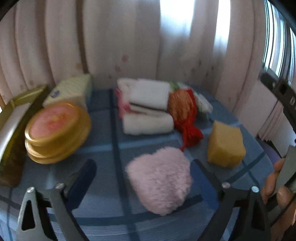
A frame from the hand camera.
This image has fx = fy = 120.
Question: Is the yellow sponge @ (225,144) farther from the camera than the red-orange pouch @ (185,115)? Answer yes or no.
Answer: no

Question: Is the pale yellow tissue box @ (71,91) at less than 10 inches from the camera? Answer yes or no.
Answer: yes

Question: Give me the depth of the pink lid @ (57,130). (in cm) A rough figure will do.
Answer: 11 centimetres

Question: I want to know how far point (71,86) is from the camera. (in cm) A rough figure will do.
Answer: 20 centimetres

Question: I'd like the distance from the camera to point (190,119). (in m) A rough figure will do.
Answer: 0.19 metres

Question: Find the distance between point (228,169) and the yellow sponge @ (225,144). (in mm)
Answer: 49 millimetres

